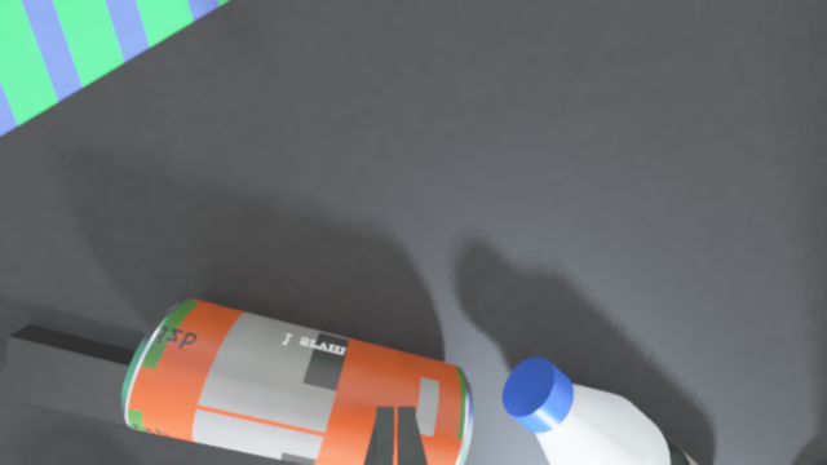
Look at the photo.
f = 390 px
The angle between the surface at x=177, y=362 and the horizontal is 40°.
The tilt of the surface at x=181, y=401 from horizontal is 12°.
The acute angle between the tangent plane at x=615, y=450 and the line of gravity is 57°.
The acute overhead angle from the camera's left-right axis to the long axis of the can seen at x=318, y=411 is 18°.
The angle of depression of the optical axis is 74°.
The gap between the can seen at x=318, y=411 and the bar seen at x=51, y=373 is 0.8 cm.
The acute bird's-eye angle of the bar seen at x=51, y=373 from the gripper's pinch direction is 18°.
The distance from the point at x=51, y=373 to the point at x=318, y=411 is 13.8 cm.
